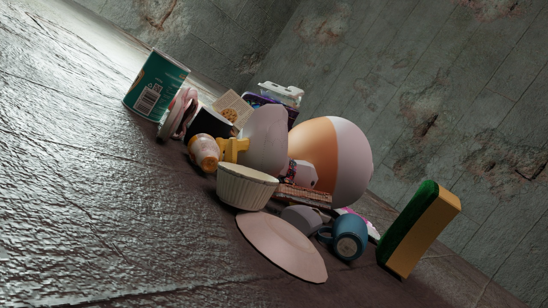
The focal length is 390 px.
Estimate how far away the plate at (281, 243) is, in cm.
67.7
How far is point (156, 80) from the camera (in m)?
0.874
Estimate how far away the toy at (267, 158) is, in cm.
91.0
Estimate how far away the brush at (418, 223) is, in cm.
103.8
